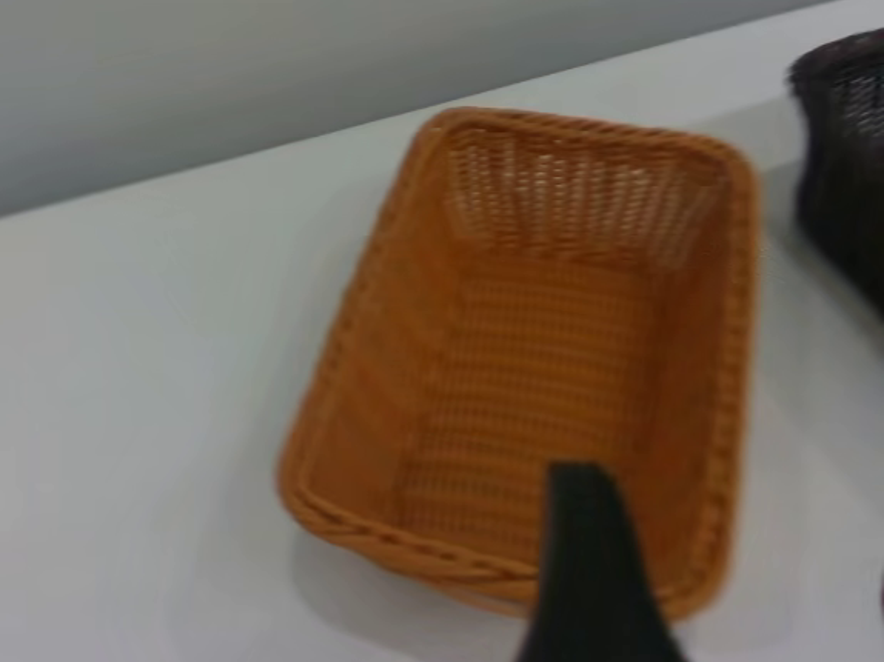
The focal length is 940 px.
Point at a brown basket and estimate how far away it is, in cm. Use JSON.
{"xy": [547, 308], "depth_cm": 61.2}
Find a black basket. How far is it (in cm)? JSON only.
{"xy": [838, 79], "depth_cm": 60.3}
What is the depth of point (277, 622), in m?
0.512
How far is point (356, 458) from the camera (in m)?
0.513
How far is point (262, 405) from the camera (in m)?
0.594
